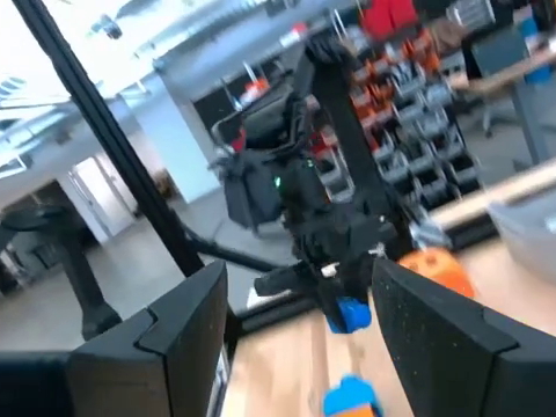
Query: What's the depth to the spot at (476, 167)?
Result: 2.17 m
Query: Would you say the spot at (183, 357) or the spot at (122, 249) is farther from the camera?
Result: the spot at (122, 249)
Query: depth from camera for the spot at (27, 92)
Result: 3.97 m
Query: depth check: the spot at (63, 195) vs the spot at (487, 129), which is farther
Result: the spot at (63, 195)
